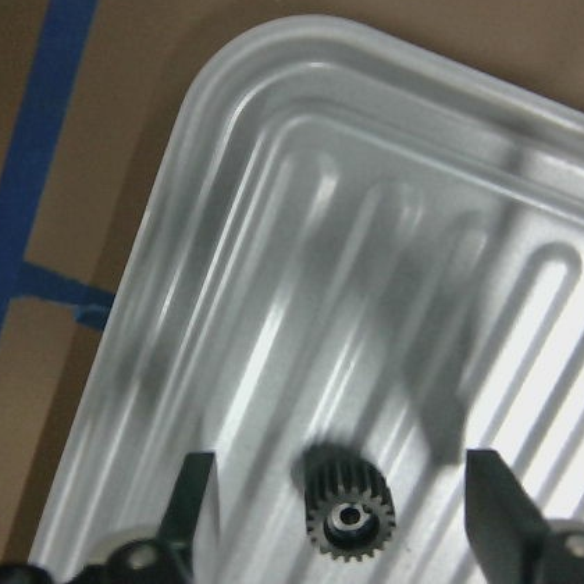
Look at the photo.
is the small black bearing gear over 0.8 cm wide
Yes or no?
Answer:
Yes.
